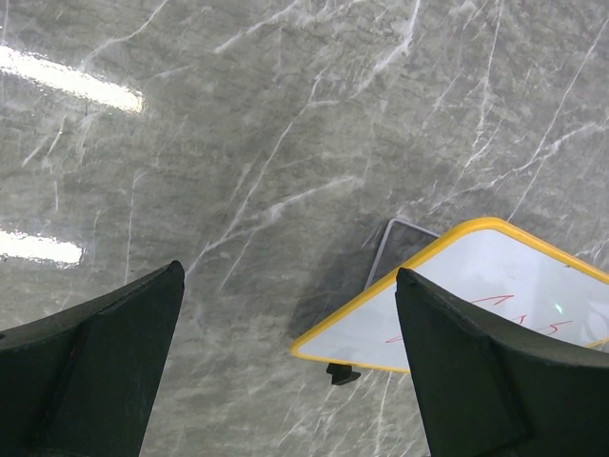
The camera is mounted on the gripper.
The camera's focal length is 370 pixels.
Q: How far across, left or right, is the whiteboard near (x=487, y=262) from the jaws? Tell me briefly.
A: Best guess: 0.122 m right.
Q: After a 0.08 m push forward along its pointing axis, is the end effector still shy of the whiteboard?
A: nope
